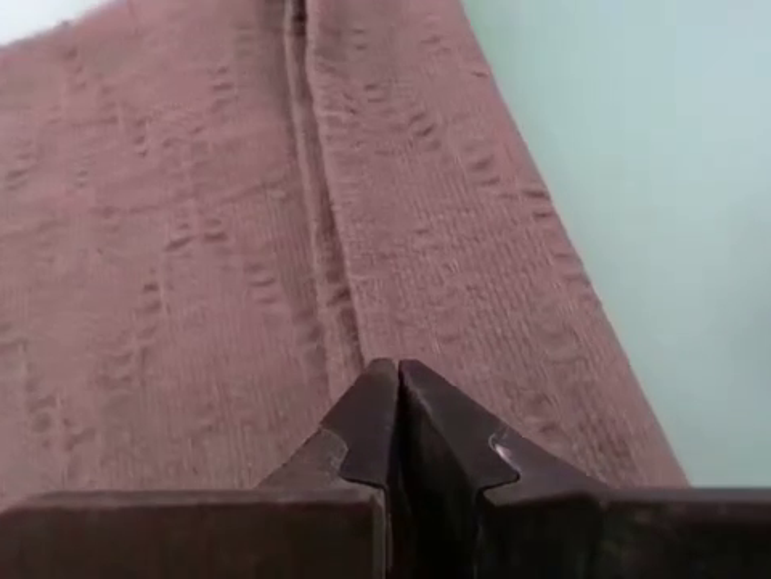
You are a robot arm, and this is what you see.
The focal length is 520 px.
Q1. Could you estimate how far the cloth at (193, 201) is from the camera? I need it in mm.
A1. 154 mm

Q2. Operator question: is the cloth on the right of the gripper? Write 1 for yes and 0 for no.
A2. 0

Q3. In the image, to point at the cloth, up or down for the end effector?
A3. up

